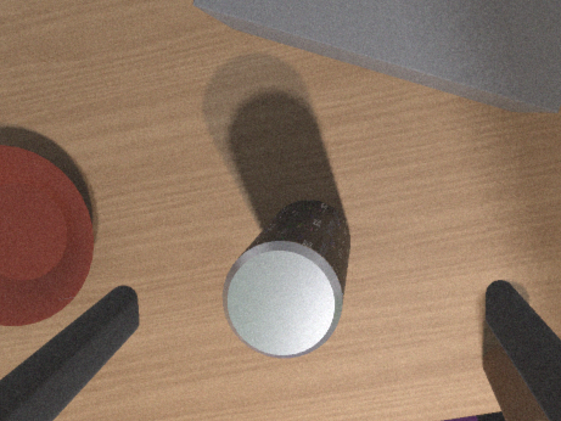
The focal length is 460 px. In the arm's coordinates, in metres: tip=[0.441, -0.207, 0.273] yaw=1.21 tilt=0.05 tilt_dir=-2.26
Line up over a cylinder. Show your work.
Cylinder: pixel (516, 399)
Going straight down, the gripper lands at: (349, 176)
Offset right in the image ≈ 0.111 m
Offset up in the image ≈ -0.140 m
Image right, in the arm's axes = (cos(yaw), sin(yaw)) = (cos(1.21), sin(1.21)) = (0.353, 0.936)
Image up, in the arm's axes = (-sin(yaw), cos(yaw)) = (-0.936, 0.353)
Move = offset right × image right + offset up × image up = 0.111 × (0.353, 0.936) + (-0.140) × (-0.936, 0.353) = (0.170, 0.054) m
New position = tip + move = (0.441, -0.207) + (0.170, 0.054) = (0.611, -0.153) m
Length of the move = √(0.170² + 0.054²) = 0.178 m
Lined up before the move (within 0.02 m)? 0.178 ≥ 0.02, so no
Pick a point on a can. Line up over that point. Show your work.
Can: pixel (290, 281)
Going straight down, the gripper lands at: (349, 176)
Offset right in the image ≈ -0.026 m
Offset up in the image ≈ -0.038 m
Image right, in the arm's axes = (cos(yaw), sin(yaw)) = (cos(1.21), sin(1.21)) = (0.353, 0.936)
Image up, in the arm's axes = (-sin(yaw), cos(yaw)) = (-0.936, 0.353)
Move = offset right × image right + offset up × image up = -0.026 × (0.353, 0.936) + (-0.038) × (-0.936, 0.353) = (0.026, -0.038) m
New position = tip + move = (0.441, -0.207) + (0.026, -0.038) = (0.467, -0.245) m
Length of the move = √(0.026² + (-0.038)²) = 0.046 m
Lined up before the move (within 0.02 m)? 0.046 ≥ 0.02, so no
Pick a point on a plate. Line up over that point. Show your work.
Plate: pixel (5, 235)
Going straight down, the gripper lands at: (349, 176)
Offset right in the image ≈ -0.282 m
Offset up in the image ≈ -0.046 m
Image right, in the arm's axes = (cos(yaw), sin(yaw)) = (cos(1.21), sin(1.21)) = (0.353, 0.936)
Image up, in the arm's axes = (-sin(yaw), cos(yaw)) = (-0.936, 0.353)
Move = offset right × image right + offset up × image up = -0.282 × (0.353, 0.936) + (-0.046) × (-0.936, 0.353) = (-0.056, -0.280) m
New position = tip + move = (0.441, -0.207) + (-0.056, -0.280) = (0.385, -0.487) m
Length of the move = √((-0.056)² + (-0.280)²) = 0.286 m
Lined up before the move (within 0.02 m)? 0.286 ≥ 0.02, so no
